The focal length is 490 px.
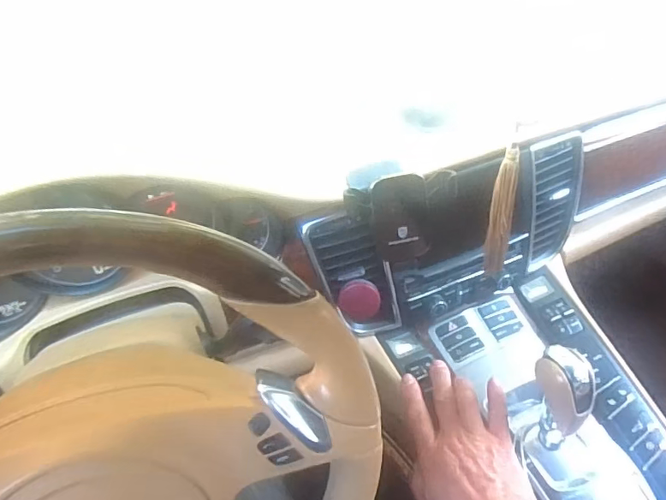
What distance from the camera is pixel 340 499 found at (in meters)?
0.352

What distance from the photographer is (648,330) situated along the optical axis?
1087 mm

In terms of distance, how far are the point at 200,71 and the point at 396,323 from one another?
5.562 ft

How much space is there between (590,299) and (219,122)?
1.263 meters

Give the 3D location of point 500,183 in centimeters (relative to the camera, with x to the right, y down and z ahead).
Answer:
(14.3, -5.7, 41.9)

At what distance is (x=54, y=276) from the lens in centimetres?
46.6

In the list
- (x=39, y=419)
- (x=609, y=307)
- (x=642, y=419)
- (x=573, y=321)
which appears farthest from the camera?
(x=609, y=307)

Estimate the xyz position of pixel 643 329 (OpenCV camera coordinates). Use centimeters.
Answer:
(69.9, 17.8, 110.4)

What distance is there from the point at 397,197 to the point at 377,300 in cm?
12.5

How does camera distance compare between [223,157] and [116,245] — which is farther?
[223,157]

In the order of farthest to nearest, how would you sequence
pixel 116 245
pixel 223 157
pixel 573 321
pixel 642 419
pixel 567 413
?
pixel 223 157 → pixel 573 321 → pixel 642 419 → pixel 567 413 → pixel 116 245

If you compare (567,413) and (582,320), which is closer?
(567,413)

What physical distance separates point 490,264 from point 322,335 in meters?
0.235

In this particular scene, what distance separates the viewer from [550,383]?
44.9cm

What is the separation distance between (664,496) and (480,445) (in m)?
0.193

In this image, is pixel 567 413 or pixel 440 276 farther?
pixel 440 276

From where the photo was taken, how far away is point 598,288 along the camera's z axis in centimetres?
122.0

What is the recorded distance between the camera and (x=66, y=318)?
484 mm

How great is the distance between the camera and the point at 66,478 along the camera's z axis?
261mm

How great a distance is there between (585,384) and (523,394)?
0.482 ft

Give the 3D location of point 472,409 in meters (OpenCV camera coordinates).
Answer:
(0.132, 0.152, 0.466)

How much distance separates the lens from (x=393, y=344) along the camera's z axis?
561 mm

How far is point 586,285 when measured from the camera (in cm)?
124.6
